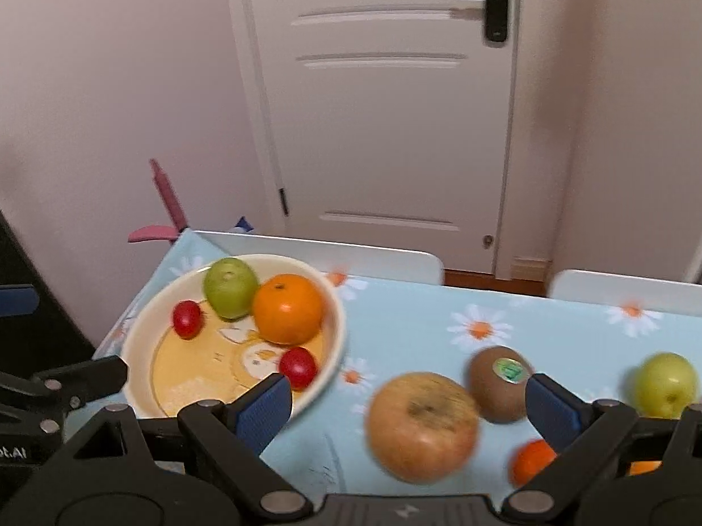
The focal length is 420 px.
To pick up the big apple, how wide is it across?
~70 millimeters

